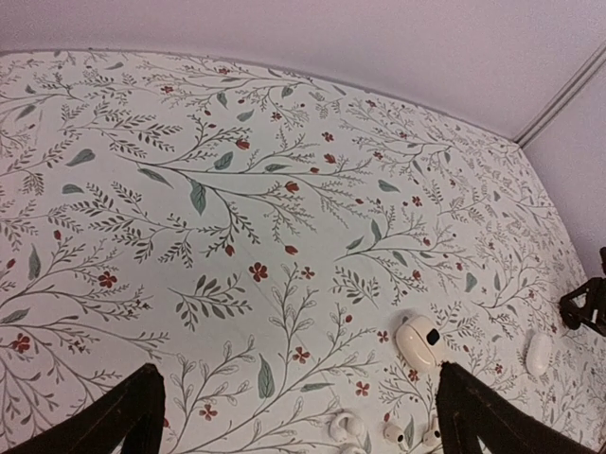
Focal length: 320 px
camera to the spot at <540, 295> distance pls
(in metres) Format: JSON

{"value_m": 0.405}

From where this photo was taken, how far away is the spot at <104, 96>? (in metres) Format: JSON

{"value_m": 0.316}

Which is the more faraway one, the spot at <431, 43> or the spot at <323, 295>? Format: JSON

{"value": "spot at <431, 43>"}

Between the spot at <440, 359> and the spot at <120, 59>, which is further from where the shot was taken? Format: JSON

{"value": "spot at <120, 59>"}

